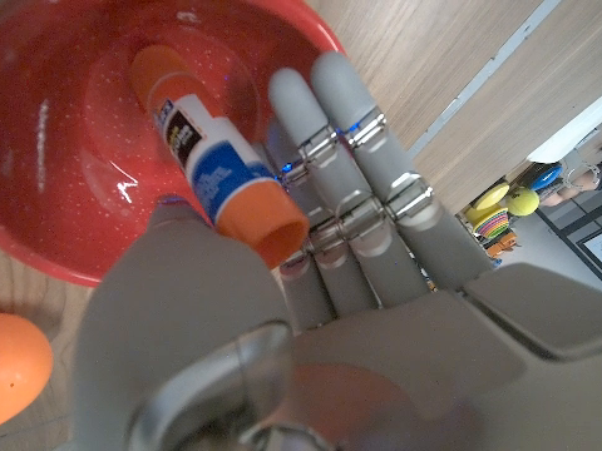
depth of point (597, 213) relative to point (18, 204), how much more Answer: Roughly 138.4 centimetres farther from the camera.
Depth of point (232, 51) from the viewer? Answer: The depth is 13.7 centimetres.
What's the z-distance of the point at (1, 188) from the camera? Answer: Estimated at 9.7 centimetres.
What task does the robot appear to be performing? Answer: The robot appears to be placing a glue stick into a bowl or lifting it out.
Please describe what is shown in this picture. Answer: A grey robotic hand holds a glue stick with orange ends over a red bowl on a wooden surface, with an orange rounded object to the left and various colourful items in the background.
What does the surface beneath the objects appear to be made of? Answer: Wood or wood-effect laminate.
